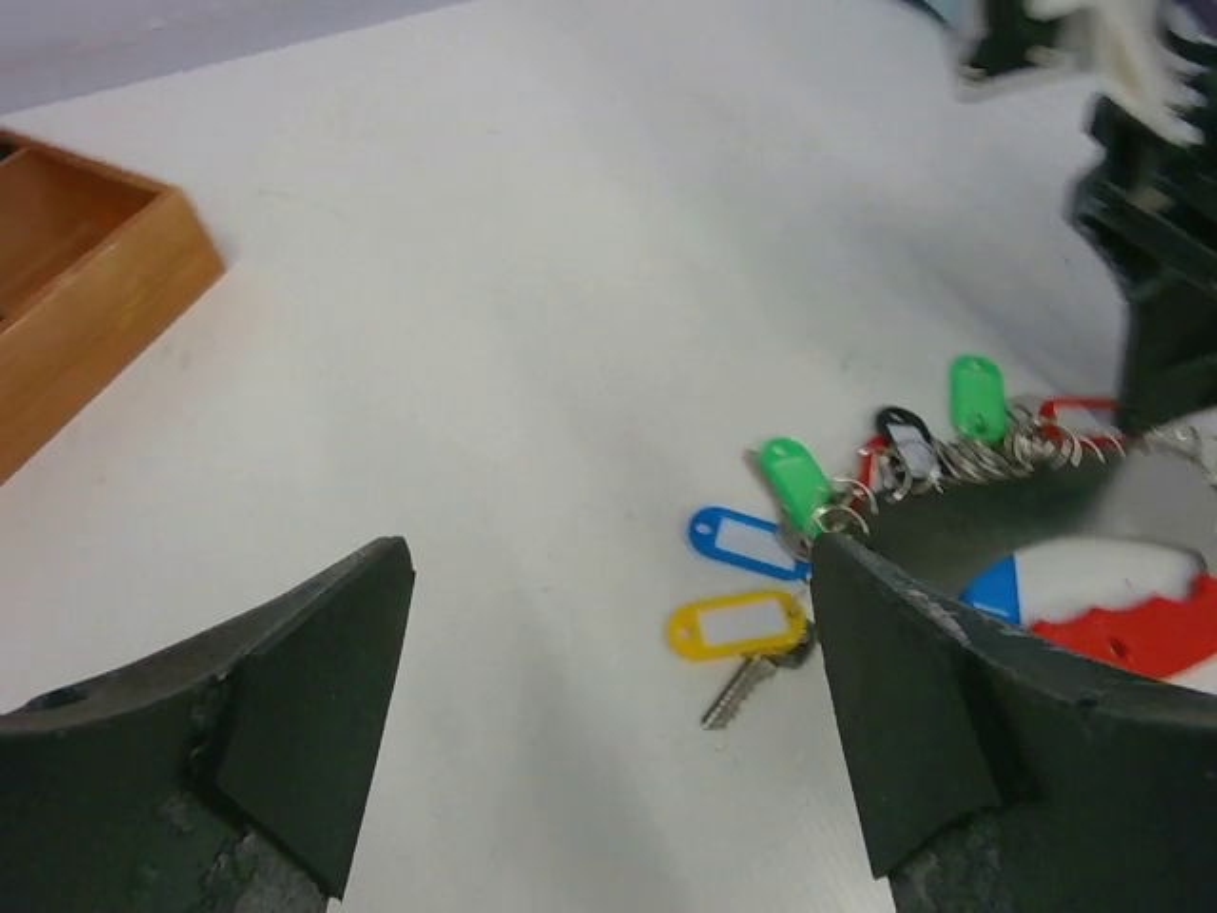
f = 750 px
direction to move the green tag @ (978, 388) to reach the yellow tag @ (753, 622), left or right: left
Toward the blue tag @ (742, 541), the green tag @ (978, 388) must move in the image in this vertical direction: down.
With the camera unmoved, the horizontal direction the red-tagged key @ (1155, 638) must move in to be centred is left.
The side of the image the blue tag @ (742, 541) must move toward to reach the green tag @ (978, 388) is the right.
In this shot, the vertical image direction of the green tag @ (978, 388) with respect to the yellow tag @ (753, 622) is up.
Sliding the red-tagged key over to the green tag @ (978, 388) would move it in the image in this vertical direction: up.
